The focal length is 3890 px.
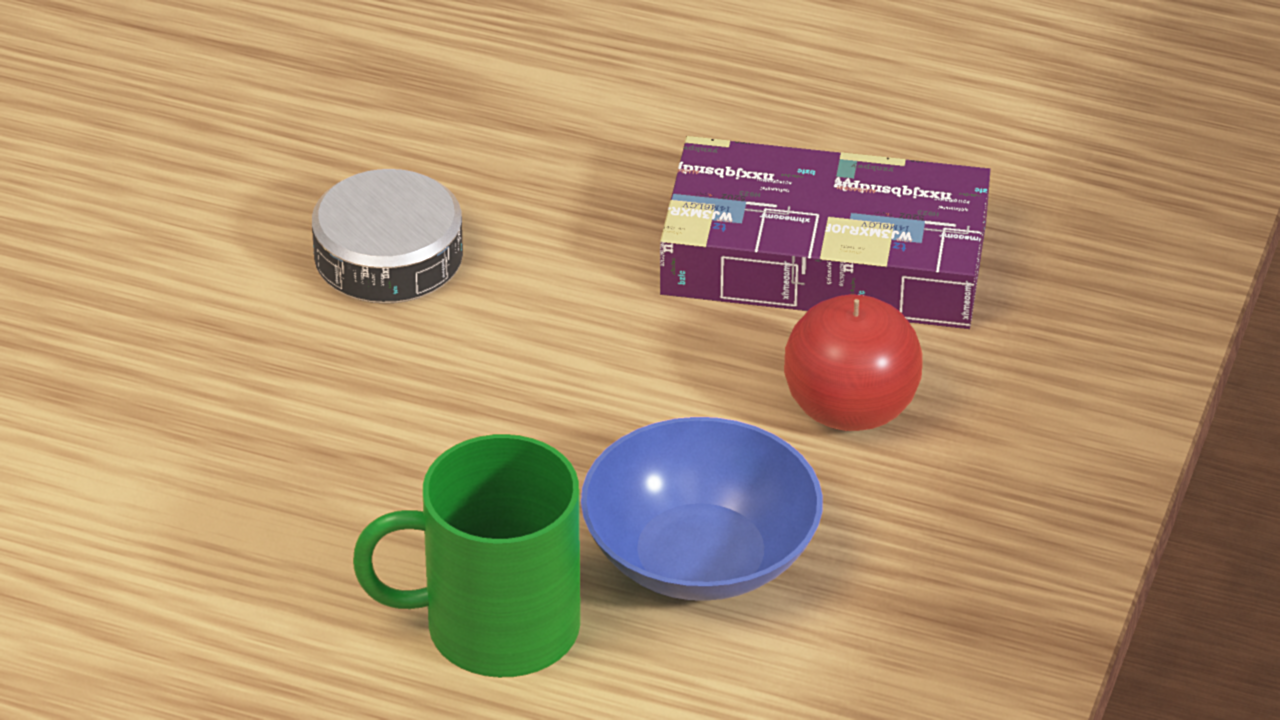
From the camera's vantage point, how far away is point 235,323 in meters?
2.183

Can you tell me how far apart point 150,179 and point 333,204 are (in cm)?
13.4

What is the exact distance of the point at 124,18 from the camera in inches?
94.10

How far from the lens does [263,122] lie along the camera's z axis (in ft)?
7.597

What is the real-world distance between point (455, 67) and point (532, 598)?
1.662 ft

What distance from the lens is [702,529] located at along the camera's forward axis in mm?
2057

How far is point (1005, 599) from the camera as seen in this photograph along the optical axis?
6.647 feet

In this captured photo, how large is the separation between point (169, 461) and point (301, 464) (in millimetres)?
71

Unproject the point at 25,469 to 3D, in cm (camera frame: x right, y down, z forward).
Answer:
(-33.1, 5.9, 209.5)

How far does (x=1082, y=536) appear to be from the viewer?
81.12 inches

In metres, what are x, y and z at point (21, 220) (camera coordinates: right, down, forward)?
(-0.357, -0.081, 2.248)

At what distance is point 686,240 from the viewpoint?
217.4 centimetres

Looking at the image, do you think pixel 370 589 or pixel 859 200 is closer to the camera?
pixel 370 589

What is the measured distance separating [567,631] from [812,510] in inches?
5.74

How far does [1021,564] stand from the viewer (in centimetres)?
204.5

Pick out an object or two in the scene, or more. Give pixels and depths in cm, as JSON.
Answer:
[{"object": "mug", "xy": [487, 580], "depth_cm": 193.6}, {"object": "box", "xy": [824, 229], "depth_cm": 218.1}]

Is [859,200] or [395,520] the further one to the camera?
[859,200]
